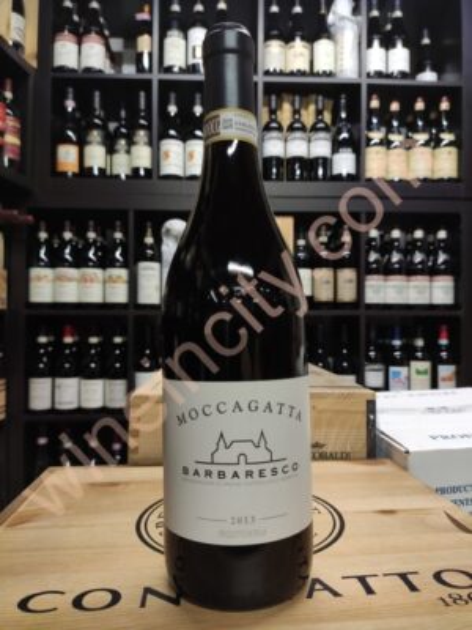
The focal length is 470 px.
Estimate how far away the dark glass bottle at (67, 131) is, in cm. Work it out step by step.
Opposite edges: (69, 86), (67, 176)
Physical size ≈ 30.9 cm
Size in the image = sqrt((69 - 67)^2 + (176 - 86)^2) = 90 px
Depth = focal length * physical size / size in the image = 470 * 30.9 / 90 = 161.4 cm
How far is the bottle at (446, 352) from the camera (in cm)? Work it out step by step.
Opposite edges: (446, 325), (446, 388)
Physical size ≈ 22.4 cm
Size in the image = 388 - 325 = 63 px
Depth = focal length * physical size / size in the image = 470 * 22.4 / 63 = 167.1 cm
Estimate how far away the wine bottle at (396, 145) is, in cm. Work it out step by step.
Opposite edges: (397, 100), (397, 181)
Physical size ≈ 28.9 cm
Size in the image = 181 - 100 = 81 px
Depth = focal length * physical size / size in the image = 470 * 28.9 / 81 = 167.7 cm
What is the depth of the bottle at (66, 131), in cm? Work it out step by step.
Opposite edges: (69, 86), (67, 176)
Physical size ≈ 30.9 cm
Size in the image = sqrt((69 - 67)^2 + (176 - 86)^2) = 90 px
Depth = focal length * physical size / size in the image = 470 * 30.9 / 90 = 161.4 cm
